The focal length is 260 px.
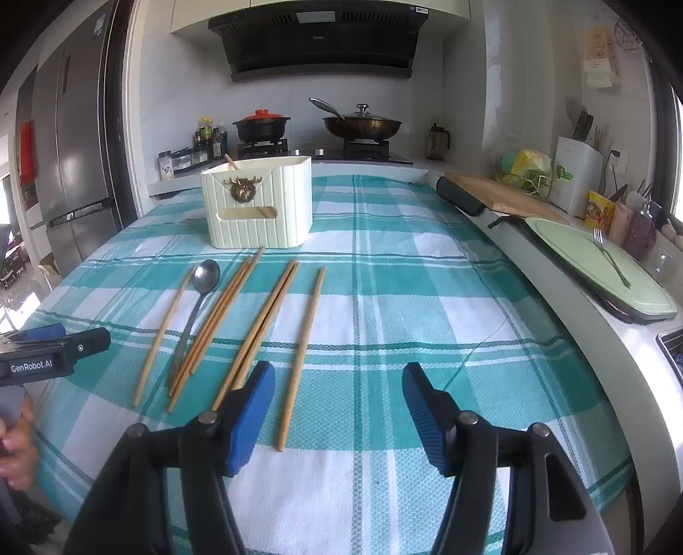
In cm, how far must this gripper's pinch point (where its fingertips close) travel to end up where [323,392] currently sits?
7.2

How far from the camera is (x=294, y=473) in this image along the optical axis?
0.442 ft

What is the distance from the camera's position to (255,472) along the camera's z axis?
0.435 feet

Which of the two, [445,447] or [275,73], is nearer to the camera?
[445,447]

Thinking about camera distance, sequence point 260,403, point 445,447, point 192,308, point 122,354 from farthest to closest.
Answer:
point 192,308 > point 122,354 > point 260,403 > point 445,447

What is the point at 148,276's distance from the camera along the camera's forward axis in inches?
12.58

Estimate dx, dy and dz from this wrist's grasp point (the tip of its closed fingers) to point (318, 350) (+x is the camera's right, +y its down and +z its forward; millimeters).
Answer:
(-18, 11, 96)

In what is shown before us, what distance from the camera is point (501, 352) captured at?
0.214m

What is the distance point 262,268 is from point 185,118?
3.747ft

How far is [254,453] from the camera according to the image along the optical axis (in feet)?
0.474

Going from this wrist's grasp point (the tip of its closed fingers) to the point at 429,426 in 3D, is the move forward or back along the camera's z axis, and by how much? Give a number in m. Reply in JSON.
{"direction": "back", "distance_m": 0.053}

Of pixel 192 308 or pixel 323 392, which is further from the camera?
pixel 192 308

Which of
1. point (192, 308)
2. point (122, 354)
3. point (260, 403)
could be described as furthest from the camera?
point (192, 308)

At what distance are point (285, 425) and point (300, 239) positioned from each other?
0.284 m

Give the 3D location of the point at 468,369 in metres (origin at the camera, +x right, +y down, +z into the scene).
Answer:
(0.114, 0.064, 0.202)

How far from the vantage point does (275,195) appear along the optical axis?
1.090 feet

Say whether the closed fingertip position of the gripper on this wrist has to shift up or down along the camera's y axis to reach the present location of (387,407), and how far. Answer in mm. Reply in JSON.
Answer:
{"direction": "down", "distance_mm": 45}

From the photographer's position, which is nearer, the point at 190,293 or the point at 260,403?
the point at 260,403

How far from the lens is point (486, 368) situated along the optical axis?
20.1cm

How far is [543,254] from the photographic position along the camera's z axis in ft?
0.855

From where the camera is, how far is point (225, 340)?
0.229 m

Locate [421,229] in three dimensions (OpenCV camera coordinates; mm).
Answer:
(153, -121, 449)

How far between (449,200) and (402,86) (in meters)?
0.908

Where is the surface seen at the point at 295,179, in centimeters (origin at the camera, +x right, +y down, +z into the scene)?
(-5.7, -15.7, 32.8)

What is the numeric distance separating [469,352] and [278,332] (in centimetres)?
18.0

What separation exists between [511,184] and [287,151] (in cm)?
91.9

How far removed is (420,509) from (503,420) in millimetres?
96
